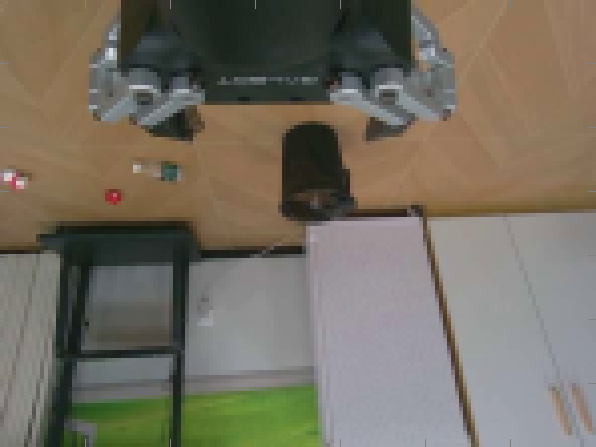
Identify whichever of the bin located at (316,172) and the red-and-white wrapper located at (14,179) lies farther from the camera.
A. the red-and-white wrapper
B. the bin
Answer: A. the red-and-white wrapper
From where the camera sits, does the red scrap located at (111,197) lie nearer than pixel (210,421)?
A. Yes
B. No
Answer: A. Yes
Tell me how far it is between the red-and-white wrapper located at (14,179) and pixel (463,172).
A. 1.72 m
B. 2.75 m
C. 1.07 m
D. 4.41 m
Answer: A. 1.72 m
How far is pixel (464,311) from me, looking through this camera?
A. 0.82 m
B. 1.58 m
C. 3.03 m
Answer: B. 1.58 m
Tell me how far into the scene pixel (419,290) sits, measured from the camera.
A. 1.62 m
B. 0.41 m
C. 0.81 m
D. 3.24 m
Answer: A. 1.62 m
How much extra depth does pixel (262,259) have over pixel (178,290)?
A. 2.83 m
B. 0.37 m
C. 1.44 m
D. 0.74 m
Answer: B. 0.37 m
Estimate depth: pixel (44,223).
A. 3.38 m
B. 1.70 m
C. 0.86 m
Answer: B. 1.70 m
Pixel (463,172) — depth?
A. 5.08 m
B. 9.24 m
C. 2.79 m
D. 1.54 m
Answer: D. 1.54 m
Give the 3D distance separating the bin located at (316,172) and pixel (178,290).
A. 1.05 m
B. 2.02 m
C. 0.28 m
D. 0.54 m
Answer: A. 1.05 m
